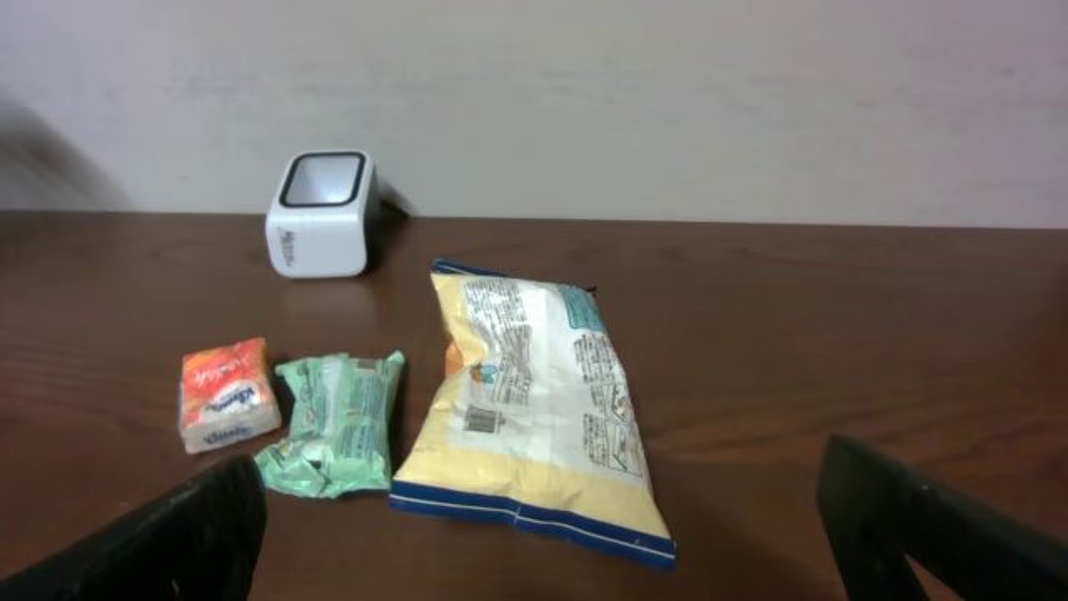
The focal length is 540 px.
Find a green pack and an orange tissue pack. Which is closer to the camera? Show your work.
Green pack: pixel (327, 461), depth ≈ 27.6 cm
Orange tissue pack: pixel (227, 406), depth ≈ 31.6 cm
Compare the depths: 27.6 < 31.6
Closer: green pack
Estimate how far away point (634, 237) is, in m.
0.57
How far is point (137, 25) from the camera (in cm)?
54.7
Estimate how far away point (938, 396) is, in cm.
35.0
